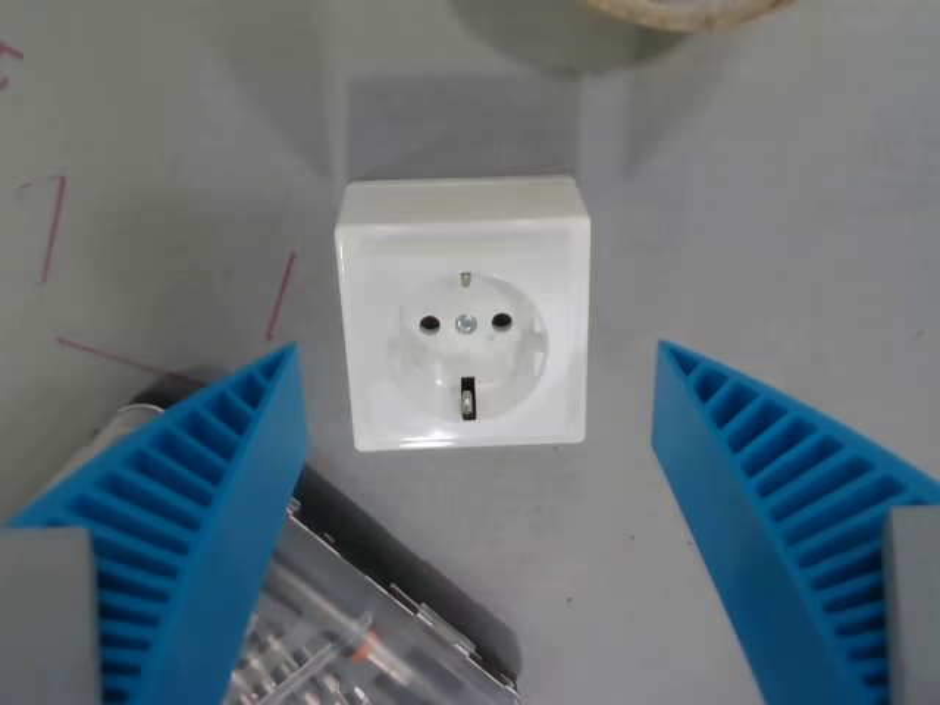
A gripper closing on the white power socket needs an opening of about 59 mm.
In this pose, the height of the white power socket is 51 mm.
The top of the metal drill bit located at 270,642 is 19 mm above the tabletop.
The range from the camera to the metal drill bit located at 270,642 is 292 mm.
